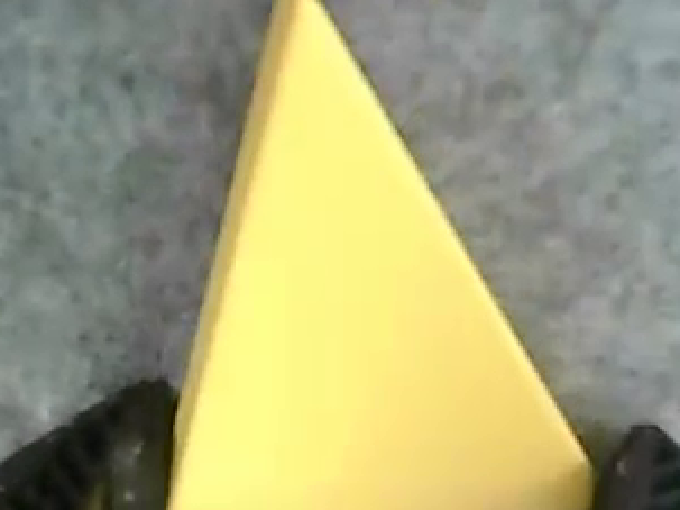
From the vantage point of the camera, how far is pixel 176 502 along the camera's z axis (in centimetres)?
11.0

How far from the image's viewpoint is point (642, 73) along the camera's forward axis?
10.3 cm

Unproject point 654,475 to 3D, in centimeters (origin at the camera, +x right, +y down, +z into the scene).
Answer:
(3.2, 2.3, 10.9)

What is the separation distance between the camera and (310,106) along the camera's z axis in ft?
0.319

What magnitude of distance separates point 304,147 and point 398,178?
0.010 m

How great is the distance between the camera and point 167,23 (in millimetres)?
95

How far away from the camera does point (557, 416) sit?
115 mm

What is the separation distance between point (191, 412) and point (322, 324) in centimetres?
1.7

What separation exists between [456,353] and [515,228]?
0.014m

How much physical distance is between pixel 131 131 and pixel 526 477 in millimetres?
58

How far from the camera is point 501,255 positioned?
0.110 m

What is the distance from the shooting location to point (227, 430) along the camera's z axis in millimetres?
108

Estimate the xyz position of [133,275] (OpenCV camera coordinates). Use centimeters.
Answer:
(-2.2, 0.2, 10.7)

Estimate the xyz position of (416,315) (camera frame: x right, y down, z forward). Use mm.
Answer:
(8, 6, 106)

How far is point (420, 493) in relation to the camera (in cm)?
11.4

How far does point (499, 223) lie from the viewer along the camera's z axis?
10.8 centimetres

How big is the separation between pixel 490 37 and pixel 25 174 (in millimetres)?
48
